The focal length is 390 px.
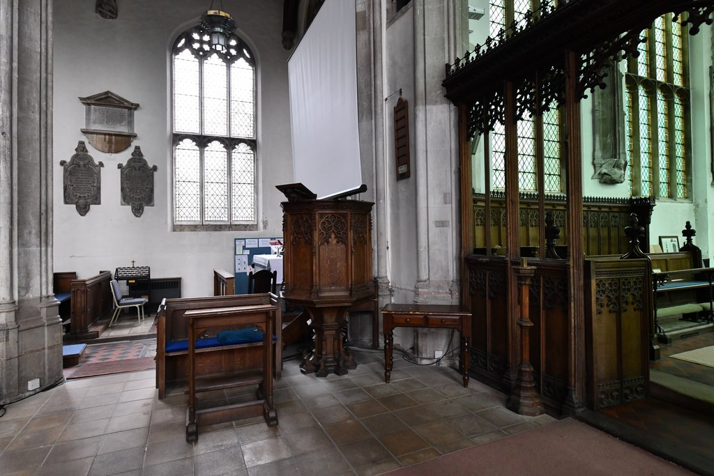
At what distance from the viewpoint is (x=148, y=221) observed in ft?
27.2

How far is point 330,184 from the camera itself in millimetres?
4980

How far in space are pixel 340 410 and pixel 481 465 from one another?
3.79 feet

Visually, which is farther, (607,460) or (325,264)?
(325,264)

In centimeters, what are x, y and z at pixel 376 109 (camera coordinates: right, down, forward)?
(26, -166, 501)

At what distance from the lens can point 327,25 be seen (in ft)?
16.8

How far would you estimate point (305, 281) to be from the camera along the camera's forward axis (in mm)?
3984

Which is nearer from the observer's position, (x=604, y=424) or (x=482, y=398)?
(x=604, y=424)

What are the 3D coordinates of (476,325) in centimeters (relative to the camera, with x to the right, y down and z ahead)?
(119, 87, 387)

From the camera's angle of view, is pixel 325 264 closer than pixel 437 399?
No

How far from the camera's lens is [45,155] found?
148 inches

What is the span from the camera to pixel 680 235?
8.23 metres

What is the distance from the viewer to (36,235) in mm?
3686

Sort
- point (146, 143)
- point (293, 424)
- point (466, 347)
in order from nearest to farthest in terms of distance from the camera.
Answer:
point (293, 424)
point (466, 347)
point (146, 143)

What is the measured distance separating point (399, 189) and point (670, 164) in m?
7.46

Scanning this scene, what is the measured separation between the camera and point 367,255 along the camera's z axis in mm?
4242

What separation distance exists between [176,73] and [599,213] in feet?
29.8

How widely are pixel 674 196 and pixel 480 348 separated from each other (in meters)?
7.58

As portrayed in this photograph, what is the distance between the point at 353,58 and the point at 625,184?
658 centimetres

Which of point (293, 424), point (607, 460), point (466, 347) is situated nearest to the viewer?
point (607, 460)

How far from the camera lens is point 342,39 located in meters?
4.73

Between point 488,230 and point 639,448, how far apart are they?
78.6 inches

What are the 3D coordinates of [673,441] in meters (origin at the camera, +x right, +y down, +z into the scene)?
(1.97, 1.26, 2.41)
